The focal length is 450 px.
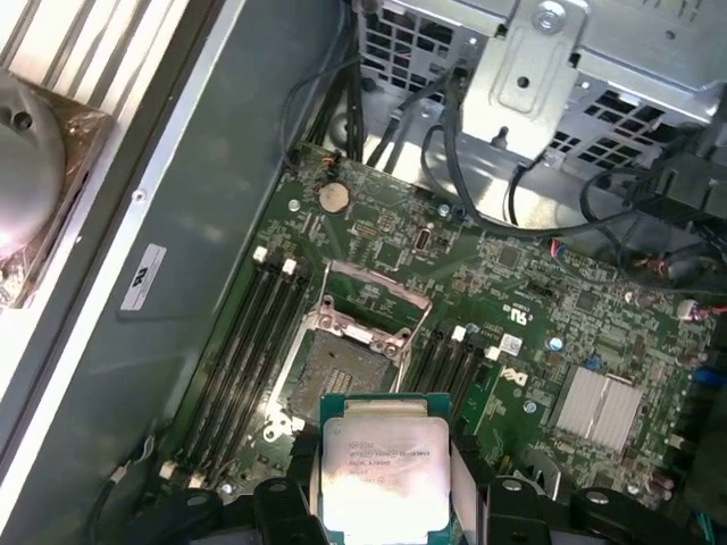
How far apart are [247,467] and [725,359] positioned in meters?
0.317

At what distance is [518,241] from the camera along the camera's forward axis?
0.986 feet

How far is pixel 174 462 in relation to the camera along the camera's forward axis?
0.280m

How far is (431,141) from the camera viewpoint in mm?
322

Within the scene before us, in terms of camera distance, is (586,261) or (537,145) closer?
(537,145)

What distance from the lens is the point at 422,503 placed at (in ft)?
0.495

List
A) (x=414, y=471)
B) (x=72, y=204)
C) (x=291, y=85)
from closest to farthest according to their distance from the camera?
(x=414, y=471)
(x=291, y=85)
(x=72, y=204)

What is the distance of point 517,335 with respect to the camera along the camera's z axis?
296 millimetres

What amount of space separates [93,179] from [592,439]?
392mm

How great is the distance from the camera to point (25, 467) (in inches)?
5.89

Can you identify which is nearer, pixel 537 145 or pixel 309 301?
pixel 537 145

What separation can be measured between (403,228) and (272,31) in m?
0.144

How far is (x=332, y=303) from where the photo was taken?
297 millimetres

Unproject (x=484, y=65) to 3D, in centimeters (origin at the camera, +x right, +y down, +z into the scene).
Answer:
(6.2, -10.7, 22.6)

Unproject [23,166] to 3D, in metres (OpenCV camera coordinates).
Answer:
(-0.223, -0.074, 0.294)

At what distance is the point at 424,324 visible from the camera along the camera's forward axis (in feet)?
0.975

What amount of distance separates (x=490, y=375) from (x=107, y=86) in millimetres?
345

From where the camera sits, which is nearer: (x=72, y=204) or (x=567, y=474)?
(x=567, y=474)

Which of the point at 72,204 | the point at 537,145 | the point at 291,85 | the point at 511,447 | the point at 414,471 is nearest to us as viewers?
the point at 414,471

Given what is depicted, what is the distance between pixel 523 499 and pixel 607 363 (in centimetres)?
22.5

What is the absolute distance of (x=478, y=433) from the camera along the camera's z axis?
0.289m

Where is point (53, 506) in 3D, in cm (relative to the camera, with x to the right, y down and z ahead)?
(-13.9, 10.4, 20.2)

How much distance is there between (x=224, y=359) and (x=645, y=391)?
0.276 metres
